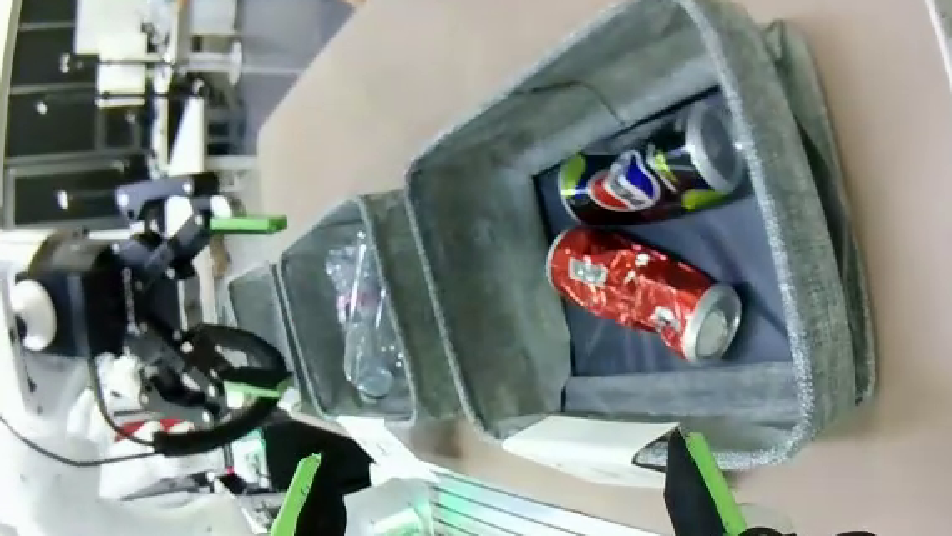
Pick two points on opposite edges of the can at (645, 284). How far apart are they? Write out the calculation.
Real span ≈ 5.1 cm
Edge pixels: (625, 325), (661, 252)
Span in the image = √((661 - 625)² + (325 - 252)²) = 81 px
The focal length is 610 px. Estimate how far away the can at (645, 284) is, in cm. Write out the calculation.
Depth = focal length · real span / span in the image = 610 · 5.1 / 81 = 38.4 cm
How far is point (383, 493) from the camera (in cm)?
106.1
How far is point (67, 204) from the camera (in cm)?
446.0
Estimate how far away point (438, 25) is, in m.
0.590
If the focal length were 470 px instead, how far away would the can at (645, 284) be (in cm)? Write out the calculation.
Depth = focal length · real span / span in the image = 470 · 5.1 / 81 = 29.6 cm
